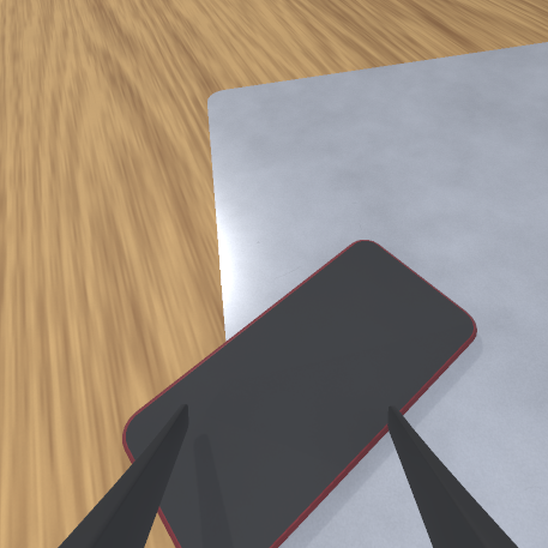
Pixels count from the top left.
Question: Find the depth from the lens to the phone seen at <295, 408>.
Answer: about 13.7 centimeters

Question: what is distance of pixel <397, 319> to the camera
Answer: about 15.4 centimeters

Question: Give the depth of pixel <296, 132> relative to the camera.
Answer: about 23.7 centimeters

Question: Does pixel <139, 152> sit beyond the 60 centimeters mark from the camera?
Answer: no

